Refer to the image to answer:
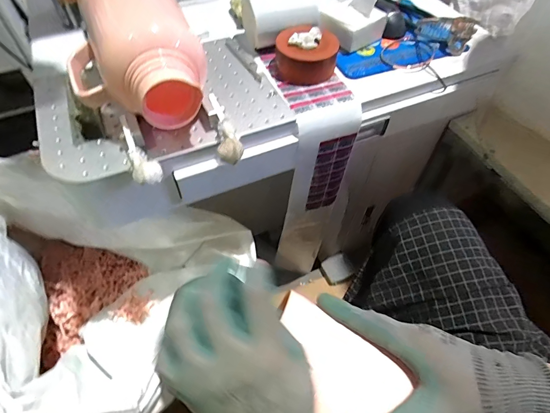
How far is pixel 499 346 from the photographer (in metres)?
0.420

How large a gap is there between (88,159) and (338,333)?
0.371m

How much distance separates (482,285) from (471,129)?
0.349 meters

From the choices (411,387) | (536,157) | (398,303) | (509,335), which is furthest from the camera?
(536,157)

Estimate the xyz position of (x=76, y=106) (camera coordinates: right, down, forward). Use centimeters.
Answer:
(-25.0, -12.5, 43.5)

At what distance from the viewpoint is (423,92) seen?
0.590 metres

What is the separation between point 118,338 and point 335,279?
0.538 m

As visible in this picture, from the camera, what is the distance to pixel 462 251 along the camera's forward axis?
1.545 ft

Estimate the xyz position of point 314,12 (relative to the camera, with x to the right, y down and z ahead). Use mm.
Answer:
(65, -320, 572)

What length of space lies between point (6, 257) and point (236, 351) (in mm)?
683

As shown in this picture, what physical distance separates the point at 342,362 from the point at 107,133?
0.414 m

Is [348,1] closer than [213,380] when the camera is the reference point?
No

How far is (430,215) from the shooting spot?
0.498 metres

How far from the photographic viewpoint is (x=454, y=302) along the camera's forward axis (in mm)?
453

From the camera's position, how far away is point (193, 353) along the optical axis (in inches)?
8.98

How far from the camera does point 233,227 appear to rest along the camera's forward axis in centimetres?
73.2

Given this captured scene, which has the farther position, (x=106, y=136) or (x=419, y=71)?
(x=419, y=71)

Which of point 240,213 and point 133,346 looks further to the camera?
point 240,213

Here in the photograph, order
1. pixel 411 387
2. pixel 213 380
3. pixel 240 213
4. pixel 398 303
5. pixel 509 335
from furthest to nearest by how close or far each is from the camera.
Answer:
pixel 240 213, pixel 398 303, pixel 509 335, pixel 411 387, pixel 213 380

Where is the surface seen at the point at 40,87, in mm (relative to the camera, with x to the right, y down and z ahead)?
(-366, -186, 542)

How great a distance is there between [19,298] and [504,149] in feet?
3.035

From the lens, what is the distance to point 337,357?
321 mm

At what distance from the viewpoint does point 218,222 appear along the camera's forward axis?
741 millimetres
